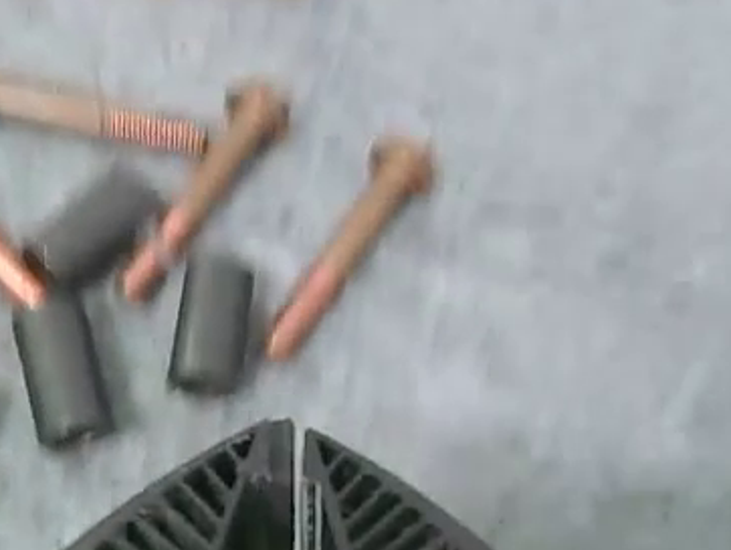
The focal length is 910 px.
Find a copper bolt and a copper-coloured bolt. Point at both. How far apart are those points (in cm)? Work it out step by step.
Copper bolt: at (253, 106), depth: about 26.4 cm
Copper-coloured bolt: at (402, 166), depth: about 25.9 cm
Difference across the image: about 4.7 cm
Depth difference = 26.4 - 25.9 = 0.5 cm
Distance = sqrt(difference across the image^2 + depth difference^2) = sqrt(4.7^2 + 0.5^2) = 4.7 cm
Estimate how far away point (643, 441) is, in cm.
24.2
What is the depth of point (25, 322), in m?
0.219
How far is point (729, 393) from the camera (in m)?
0.252
